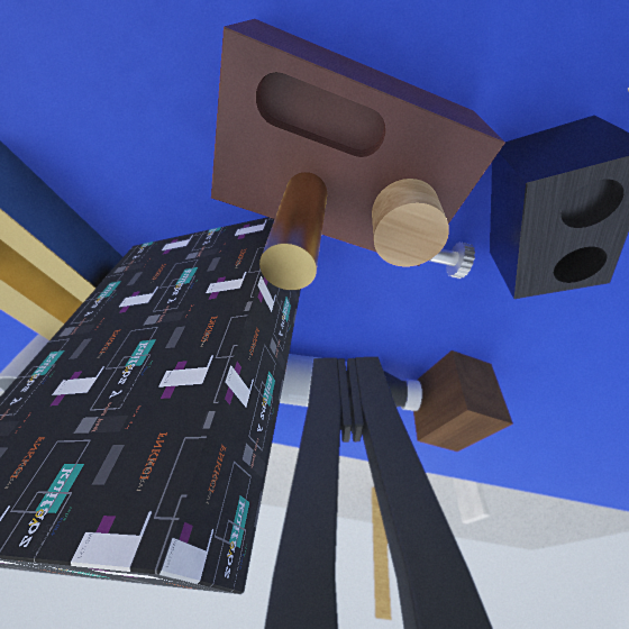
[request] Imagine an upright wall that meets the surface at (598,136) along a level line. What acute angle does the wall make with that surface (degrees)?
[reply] approximately 0 deg
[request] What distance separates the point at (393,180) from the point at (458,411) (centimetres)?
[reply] approximately 20.8 centimeters
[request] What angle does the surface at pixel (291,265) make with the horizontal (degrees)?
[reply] approximately 0 deg
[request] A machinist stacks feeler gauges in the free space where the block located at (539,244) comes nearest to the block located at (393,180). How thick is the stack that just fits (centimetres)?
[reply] approximately 2.0 centimeters
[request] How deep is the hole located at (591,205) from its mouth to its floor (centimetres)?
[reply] approximately 0.7 centimeters
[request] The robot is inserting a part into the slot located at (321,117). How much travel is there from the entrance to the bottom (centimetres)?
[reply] approximately 0.9 centimeters
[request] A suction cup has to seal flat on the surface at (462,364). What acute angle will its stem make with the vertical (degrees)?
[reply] approximately 90 deg
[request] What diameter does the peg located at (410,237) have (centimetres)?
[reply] approximately 3.2 centimeters
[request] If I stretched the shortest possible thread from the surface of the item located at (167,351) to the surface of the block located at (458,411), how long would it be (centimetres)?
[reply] approximately 16.2 centimeters
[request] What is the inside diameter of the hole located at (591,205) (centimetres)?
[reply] approximately 2.4 centimeters
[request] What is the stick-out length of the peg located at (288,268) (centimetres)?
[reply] approximately 6.0 centimeters
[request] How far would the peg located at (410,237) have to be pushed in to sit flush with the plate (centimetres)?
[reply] approximately 2.4 centimeters
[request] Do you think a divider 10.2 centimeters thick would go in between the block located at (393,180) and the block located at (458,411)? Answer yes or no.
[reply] yes
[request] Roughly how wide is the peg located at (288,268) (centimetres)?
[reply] approximately 2.0 centimeters
